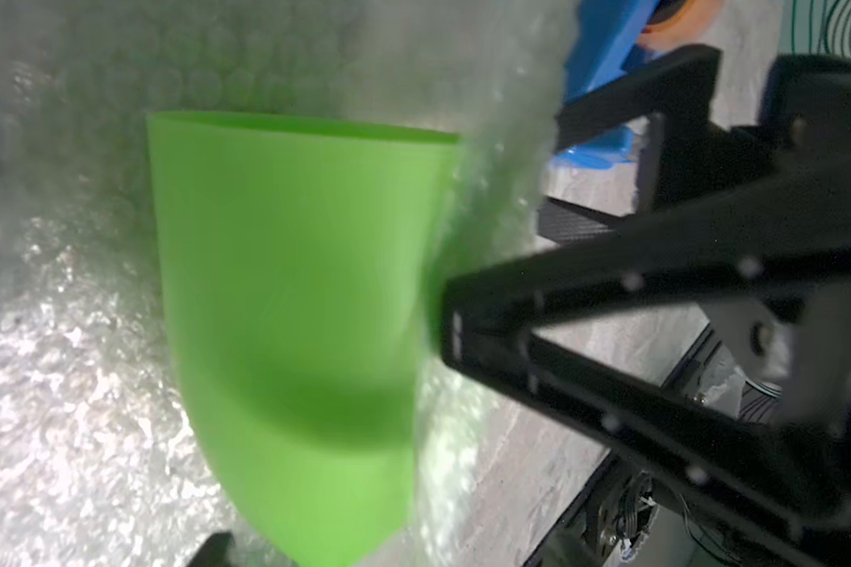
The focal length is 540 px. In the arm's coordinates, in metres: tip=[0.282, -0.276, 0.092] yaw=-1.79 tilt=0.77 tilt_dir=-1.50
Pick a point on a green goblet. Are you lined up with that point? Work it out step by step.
Green goblet: pixel (288, 293)
Spot straight below the gripper: (319, 488)
Offset right in the picture ≈ -0.005 m
Offset up in the picture ≈ 0.040 m
Picture right, in the arm's axes = (cos(yaw), sin(yaw)) = (cos(-1.79), sin(-1.79)) = (-0.217, -0.976)
Picture up, in the arm's axes = (-sin(yaw), cos(yaw)) = (0.976, -0.217)
Move = offset right * picture right + offset up * picture up = -0.005 * (-0.217, -0.976) + 0.040 * (0.976, -0.217) = (0.040, -0.004) m
Target = tip + move = (0.282, -0.276) + (0.040, -0.004) = (0.322, -0.280) m
Distance to move = sqrt(0.040^2 + (-0.004)^2) = 0.040 m
Lined up (within 0.02 m)? 0.040 >= 0.02, so no
